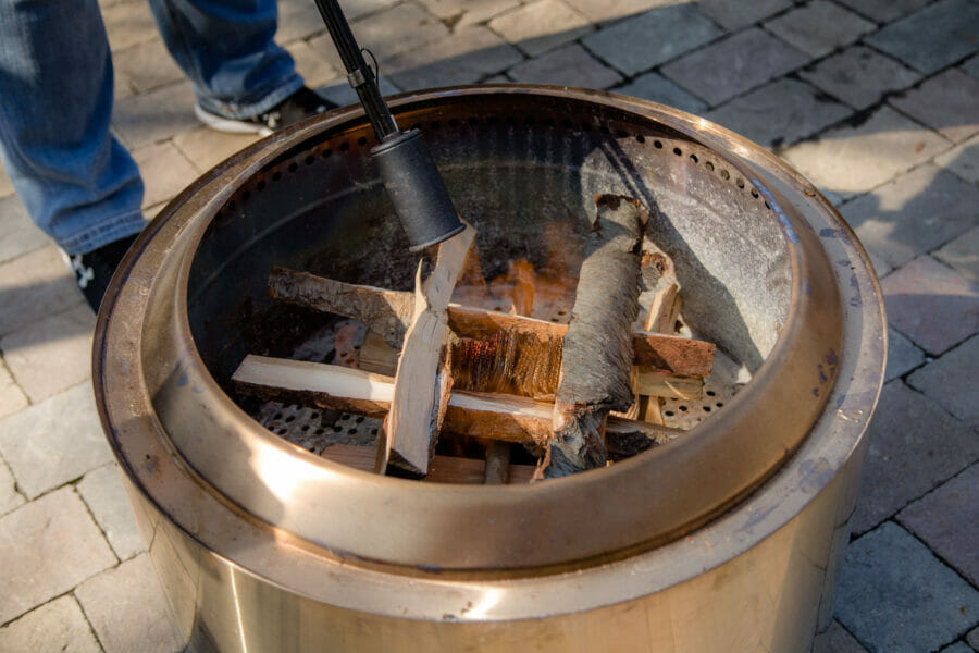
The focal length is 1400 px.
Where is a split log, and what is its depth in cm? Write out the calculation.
Location: (457, 414)
Edges: (235, 371), (676, 436)
Span in pixels = √((676 - 235)² + (436 - 371)²) = 446 px
Actual span ≈ 39.7 cm
Depth = focal length × actual span / span in pixels = 1400 × 39.7 / 446 = 124.6 cm
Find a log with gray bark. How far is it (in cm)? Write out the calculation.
Location: (598, 339)
Edges: (572, 471), (624, 197)
Span in pixels = √((624 - 572)² + (471 - 197)²) = 279 px
Actual span ≈ 24.8 cm
Depth = focal length × actual span / span in pixels = 1400 × 24.8 / 279 = 124.4 cm
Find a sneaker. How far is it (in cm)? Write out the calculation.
Location: (271, 116)
Edges: (197, 119), (335, 105)
Span in pixels = √((335 - 197)² + (119 - 105)²) = 139 px
Actual span ≈ 20.2 cm
Depth = focal length × actual span / span in pixels = 1400 × 20.2 / 139 = 203.5 cm
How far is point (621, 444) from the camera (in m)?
1.254
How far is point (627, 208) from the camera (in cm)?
137.5
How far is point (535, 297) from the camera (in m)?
1.515
